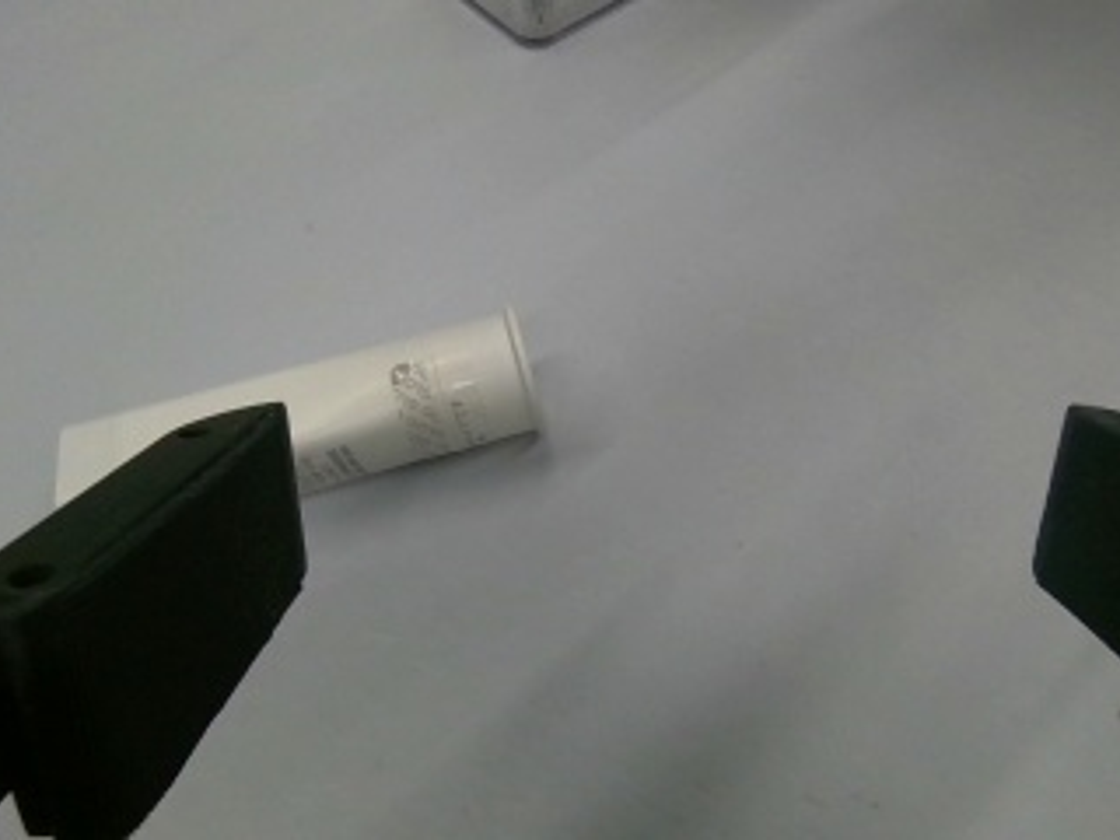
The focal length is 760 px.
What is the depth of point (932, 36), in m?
0.221
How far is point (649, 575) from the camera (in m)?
0.146
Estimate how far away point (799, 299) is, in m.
0.177
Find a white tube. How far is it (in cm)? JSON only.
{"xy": [407, 400], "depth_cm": 14.0}
